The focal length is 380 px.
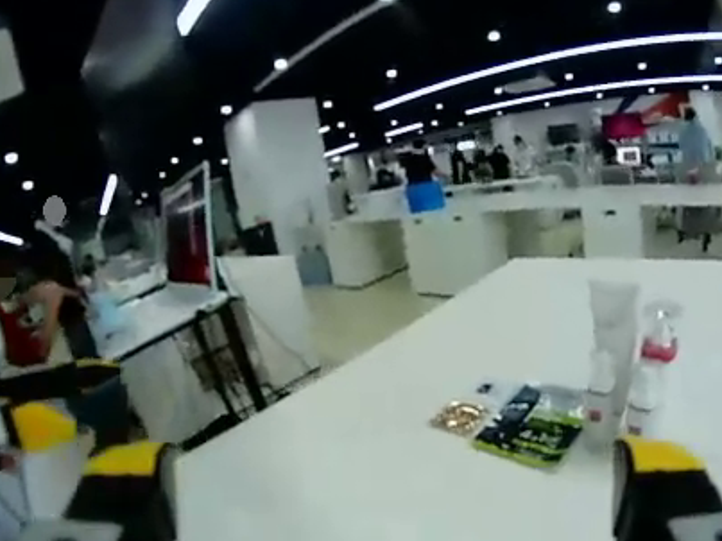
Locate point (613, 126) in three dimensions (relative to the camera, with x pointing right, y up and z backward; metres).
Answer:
(3.165, 1.888, -3.735)

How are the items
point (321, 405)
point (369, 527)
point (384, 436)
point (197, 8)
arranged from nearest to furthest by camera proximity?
point (369, 527) → point (384, 436) → point (321, 405) → point (197, 8)

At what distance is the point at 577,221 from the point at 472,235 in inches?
130.71

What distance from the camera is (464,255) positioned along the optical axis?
2.838 metres

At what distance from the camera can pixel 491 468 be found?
350 millimetres

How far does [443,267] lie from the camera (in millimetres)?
3027

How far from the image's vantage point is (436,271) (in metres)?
3.102

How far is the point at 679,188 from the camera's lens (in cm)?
206.8

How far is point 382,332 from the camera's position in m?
2.696

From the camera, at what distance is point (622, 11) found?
2.597 m

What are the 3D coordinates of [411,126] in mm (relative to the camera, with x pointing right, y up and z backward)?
(732, 2205, -5398)

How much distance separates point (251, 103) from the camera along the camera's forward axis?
432.9cm

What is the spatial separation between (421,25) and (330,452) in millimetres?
4216

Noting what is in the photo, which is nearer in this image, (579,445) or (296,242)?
(579,445)

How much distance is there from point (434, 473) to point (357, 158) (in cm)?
521.6

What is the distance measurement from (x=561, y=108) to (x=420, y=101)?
90.00 inches

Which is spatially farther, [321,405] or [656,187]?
[656,187]

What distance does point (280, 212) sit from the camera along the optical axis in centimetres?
456.5

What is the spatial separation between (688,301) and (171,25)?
1047 millimetres

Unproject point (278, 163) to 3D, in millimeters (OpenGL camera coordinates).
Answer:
(-1054, 1344, -4545)

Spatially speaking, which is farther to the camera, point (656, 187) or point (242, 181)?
point (242, 181)

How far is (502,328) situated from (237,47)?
3749mm

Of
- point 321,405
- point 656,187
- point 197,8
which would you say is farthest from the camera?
point 656,187
